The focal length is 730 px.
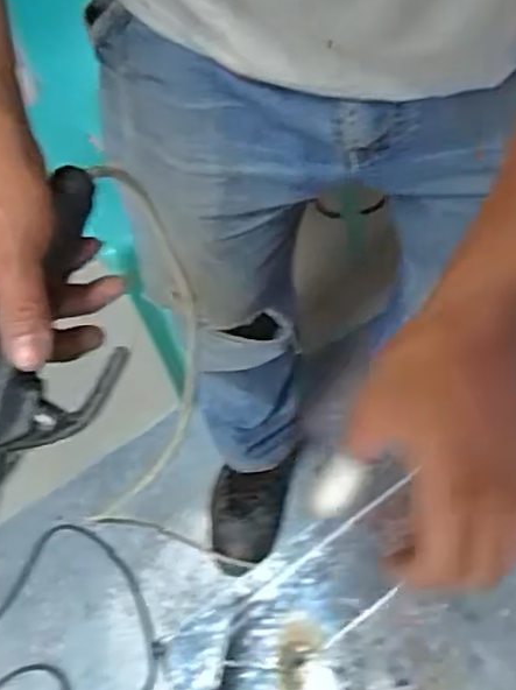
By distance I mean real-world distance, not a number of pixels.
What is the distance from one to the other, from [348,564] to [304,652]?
2.25 inches

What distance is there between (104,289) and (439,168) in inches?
10.87

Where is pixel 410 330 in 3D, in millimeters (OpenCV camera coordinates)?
(73, -7, 342)

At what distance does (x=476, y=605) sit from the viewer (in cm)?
43.5

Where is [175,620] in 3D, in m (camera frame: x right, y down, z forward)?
(-0.116, 0.402, 1.083)

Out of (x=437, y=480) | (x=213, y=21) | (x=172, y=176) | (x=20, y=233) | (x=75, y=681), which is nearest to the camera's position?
(x=437, y=480)

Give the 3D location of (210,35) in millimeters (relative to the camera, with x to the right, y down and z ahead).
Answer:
(-29, -204, 496)

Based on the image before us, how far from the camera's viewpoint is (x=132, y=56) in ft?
1.73

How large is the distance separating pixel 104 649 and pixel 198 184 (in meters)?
0.79

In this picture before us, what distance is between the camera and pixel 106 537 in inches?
45.72

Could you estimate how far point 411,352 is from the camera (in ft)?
1.10

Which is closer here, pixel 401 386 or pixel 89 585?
pixel 401 386

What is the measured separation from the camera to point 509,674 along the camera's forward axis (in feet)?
1.36

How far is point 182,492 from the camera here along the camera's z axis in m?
1.17

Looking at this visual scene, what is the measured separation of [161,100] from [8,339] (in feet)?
0.80

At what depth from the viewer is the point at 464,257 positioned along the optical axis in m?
0.34

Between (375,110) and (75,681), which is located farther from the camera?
(75,681)

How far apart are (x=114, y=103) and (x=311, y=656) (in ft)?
1.42

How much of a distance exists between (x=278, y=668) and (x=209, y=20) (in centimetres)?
40.7

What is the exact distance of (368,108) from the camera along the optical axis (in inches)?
20.16

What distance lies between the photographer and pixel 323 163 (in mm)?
577

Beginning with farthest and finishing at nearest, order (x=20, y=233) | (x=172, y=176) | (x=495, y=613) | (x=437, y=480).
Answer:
1. (x=172, y=176)
2. (x=495, y=613)
3. (x=20, y=233)
4. (x=437, y=480)

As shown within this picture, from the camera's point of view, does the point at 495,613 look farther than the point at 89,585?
No
